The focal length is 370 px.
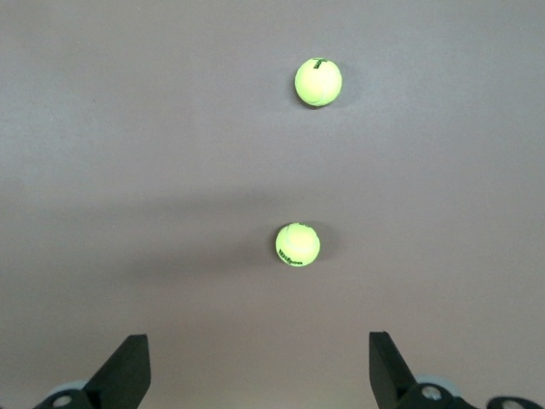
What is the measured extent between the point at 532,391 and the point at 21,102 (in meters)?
0.999

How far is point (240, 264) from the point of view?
634 mm

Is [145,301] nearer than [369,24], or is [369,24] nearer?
[369,24]

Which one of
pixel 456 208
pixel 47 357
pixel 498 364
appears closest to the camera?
pixel 456 208

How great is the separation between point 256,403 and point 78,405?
2.160 feet

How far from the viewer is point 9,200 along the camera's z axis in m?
0.635

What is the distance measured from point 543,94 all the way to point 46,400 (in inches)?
27.38

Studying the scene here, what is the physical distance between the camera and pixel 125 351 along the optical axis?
139mm

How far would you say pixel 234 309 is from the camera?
2.133 feet

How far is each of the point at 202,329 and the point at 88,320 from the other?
204 mm

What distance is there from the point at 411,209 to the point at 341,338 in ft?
0.831

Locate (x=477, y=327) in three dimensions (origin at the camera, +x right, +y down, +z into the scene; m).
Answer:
(0.356, 0.213, 0.631)

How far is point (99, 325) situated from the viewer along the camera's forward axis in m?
0.671

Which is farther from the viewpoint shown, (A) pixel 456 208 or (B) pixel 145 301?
(B) pixel 145 301

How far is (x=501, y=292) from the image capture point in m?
0.617

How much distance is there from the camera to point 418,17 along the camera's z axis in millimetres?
547

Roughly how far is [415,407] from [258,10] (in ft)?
1.902

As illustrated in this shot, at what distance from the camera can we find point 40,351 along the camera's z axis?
687mm

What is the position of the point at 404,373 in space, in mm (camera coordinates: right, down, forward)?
(41, 53, 115)

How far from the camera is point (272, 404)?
682 millimetres

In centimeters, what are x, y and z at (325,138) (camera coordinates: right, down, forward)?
(8.4, -10.5, 58.8)

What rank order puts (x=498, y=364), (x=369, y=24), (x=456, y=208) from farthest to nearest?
(x=498, y=364)
(x=456, y=208)
(x=369, y=24)

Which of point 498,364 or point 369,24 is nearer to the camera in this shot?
point 369,24
